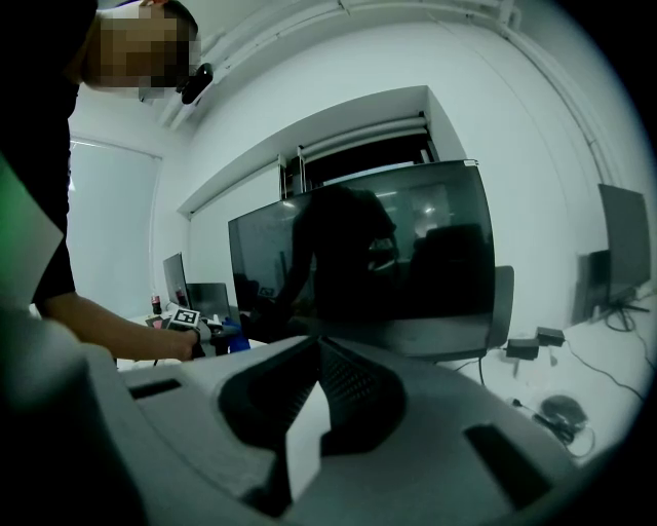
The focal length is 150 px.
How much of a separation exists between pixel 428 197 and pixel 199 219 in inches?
67.64

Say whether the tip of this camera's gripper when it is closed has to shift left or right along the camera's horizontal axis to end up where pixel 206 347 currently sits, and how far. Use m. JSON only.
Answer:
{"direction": "left", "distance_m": 0.250}

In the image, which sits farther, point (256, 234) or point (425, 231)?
point (256, 234)

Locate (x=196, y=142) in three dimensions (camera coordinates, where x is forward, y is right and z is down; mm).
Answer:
(1151, -1333, -1303)

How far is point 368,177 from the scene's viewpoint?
258 mm

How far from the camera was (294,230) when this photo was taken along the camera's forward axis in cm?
32.8

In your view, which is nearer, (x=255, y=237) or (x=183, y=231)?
(x=255, y=237)

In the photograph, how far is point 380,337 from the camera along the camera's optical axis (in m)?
0.27

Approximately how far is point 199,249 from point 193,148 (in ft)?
3.74

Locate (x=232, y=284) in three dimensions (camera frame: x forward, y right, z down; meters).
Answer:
(1.013, -0.619, 0.152)

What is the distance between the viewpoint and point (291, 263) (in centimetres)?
33.7

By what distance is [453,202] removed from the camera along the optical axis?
0.20 metres

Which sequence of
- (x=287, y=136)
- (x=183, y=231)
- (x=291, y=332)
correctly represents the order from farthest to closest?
(x=183, y=231)
(x=287, y=136)
(x=291, y=332)

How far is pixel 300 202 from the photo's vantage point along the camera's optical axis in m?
0.32

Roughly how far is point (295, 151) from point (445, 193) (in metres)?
0.90

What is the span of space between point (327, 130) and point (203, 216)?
1270mm

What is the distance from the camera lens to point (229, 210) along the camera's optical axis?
1035 mm

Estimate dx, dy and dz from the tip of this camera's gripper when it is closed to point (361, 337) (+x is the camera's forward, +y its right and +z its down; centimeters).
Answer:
(17.6, 8.9, 9.4)

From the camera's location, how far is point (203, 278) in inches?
47.32

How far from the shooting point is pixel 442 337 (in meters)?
0.22

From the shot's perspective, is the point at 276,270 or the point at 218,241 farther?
the point at 218,241

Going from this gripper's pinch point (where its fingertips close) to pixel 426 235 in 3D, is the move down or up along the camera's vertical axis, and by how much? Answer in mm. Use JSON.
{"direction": "up", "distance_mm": 98}

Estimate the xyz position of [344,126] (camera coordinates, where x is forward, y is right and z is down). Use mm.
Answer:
(651, 127, -706)

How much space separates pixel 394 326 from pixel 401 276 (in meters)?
0.09

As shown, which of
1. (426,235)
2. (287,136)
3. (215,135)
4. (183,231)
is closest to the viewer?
(426,235)

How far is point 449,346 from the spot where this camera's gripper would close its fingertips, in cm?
28.8

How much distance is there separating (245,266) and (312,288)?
0.679 feet
